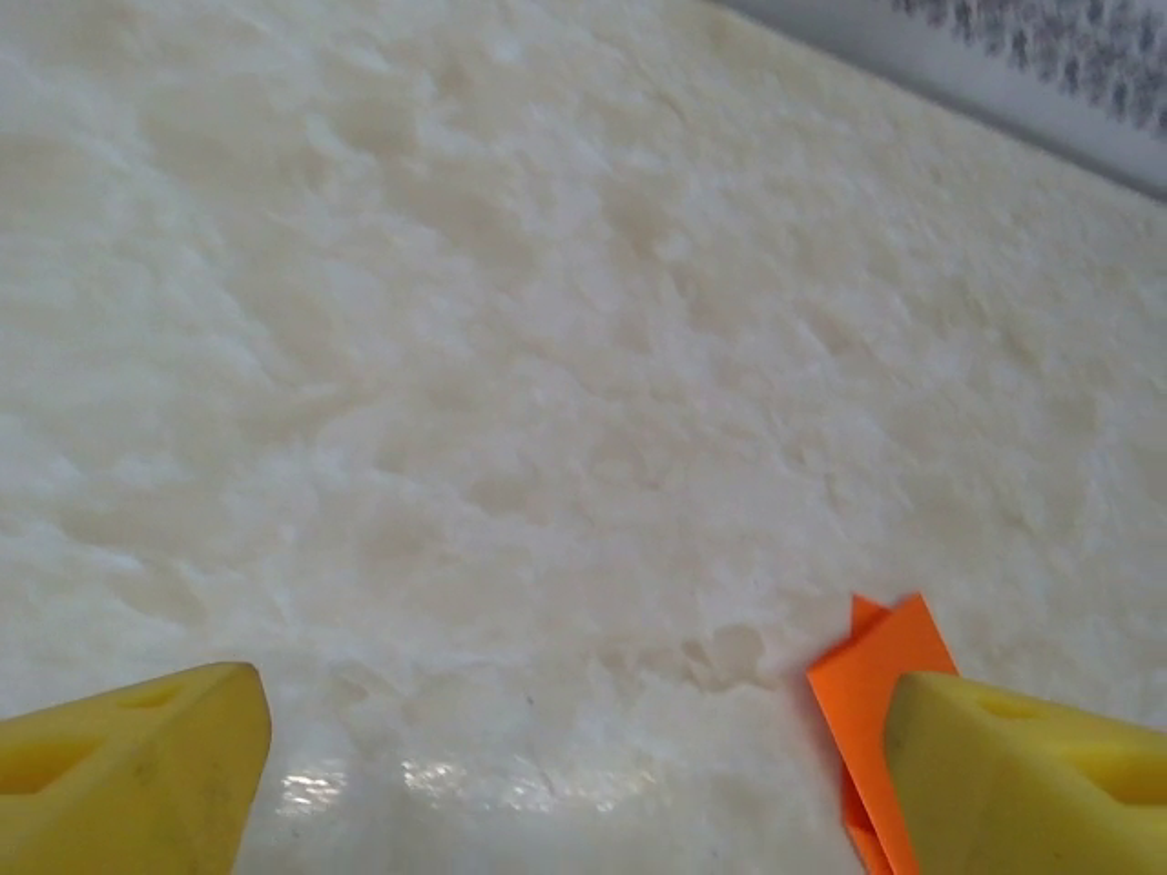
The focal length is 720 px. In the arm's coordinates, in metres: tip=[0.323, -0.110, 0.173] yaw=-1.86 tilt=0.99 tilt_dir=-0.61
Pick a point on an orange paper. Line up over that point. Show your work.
Orange paper: at (894, 642)
Where the gripper would land: (357, 758)
Gap right in the picture: about 0.225 m
Gap up in the picture: about 0.052 m
Picture right, in the arm's axes = (cos(yaw), sin(yaw)) = (cos(-1.86), sin(-1.86)) = (-0.285, -0.958)
Picture up, in the arm's axes = (-sin(yaw), cos(yaw)) = (0.958, -0.285)
Move = gap right * picture right + gap up * picture up = 0.225 * (-0.285, -0.958) + 0.052 * (0.958, -0.285) = (-0.014, -0.230) m
New position = tip + move = (0.323, -0.110) + (-0.014, -0.230) = (0.309, -0.340) m
Length of the move = sqrt((-0.014)^2 + (-0.230)^2) = 0.230 m
Lined up to begin with (within 0.02 m)? 0.230 >= 0.02, so no
